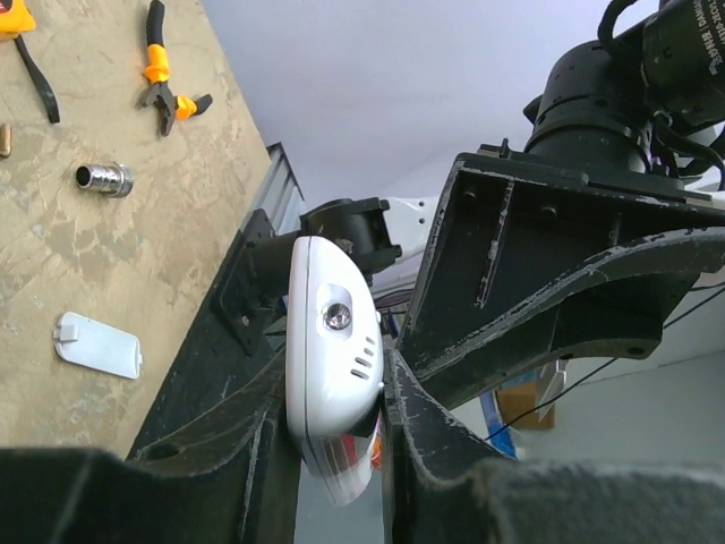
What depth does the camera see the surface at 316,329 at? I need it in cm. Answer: 9.6 cm.
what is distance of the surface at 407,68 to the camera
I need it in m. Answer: 0.680 m.
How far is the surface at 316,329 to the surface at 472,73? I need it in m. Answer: 0.677 m.
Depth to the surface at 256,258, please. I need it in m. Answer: 0.493 m.
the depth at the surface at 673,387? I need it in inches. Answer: 119.0 in.
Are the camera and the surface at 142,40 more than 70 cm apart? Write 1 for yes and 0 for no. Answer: 0
